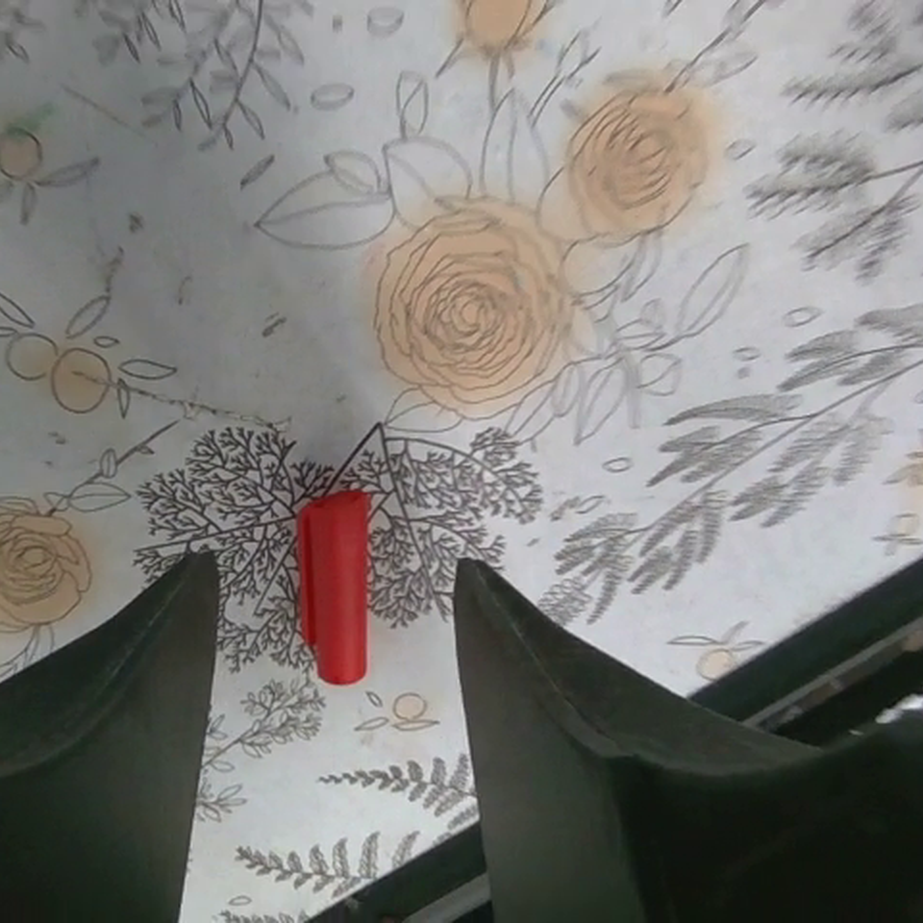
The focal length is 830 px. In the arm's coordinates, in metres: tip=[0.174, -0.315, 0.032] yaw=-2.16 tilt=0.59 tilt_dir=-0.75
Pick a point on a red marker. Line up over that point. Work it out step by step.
Red marker: pixel (333, 520)
Spot straight below the gripper: (331, 536)
Gap right in the picture ≈ 0.001 m
Gap up in the picture ≈ 0.004 m
Picture right, in the arm's axes = (cos(yaw), sin(yaw)) = (cos(-2.16), sin(-2.16)) = (-0.556, -0.831)
Picture up, in the arm's axes = (-sin(yaw), cos(yaw)) = (0.831, -0.556)
Move = gap right · picture right + gap up · picture up = 0.001 · (-0.556, -0.831) + 0.004 · (0.831, -0.556) = (0.003, -0.003) m
Target = tip + move = (0.174, -0.315) + (0.003, -0.003) = (0.177, -0.318) m
Distance to move = √(0.003² + (-0.003)²) = 0.004 m
Lined up already (within 0.02 m)? 0.004 < 0.02, so yes
